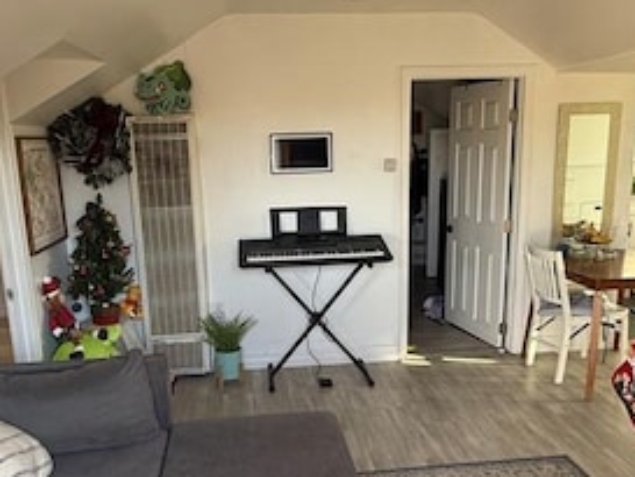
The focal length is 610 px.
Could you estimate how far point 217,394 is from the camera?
12.7 feet

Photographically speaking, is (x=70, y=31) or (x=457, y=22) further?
(x=457, y=22)

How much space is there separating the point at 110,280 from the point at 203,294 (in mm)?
657

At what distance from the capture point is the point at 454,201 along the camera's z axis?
5.08 metres

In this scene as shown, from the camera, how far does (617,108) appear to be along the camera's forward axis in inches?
168

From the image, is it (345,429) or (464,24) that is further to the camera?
(464,24)

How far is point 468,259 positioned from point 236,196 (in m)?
1.98

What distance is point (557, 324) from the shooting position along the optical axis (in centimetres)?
424

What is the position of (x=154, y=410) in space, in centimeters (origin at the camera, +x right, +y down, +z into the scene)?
(-66, 70, 239)

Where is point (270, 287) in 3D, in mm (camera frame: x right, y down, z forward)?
(-339, 362, 4270)

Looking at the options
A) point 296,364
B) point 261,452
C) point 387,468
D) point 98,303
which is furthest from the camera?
point 296,364

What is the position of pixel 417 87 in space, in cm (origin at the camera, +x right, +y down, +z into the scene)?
(102, -154, 639)

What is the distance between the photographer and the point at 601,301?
3698 mm

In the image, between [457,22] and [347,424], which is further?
[457,22]

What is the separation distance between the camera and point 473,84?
185 inches

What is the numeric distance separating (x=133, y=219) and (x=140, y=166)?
39cm

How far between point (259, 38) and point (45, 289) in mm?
2055

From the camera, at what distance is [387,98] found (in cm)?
416

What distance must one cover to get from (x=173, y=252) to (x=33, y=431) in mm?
1905

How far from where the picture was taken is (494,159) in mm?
4448

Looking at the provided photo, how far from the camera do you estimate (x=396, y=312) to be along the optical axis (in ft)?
14.4

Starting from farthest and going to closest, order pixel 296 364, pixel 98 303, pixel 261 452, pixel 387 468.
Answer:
pixel 296 364 > pixel 98 303 > pixel 387 468 > pixel 261 452

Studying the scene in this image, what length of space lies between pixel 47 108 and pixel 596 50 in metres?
3.16
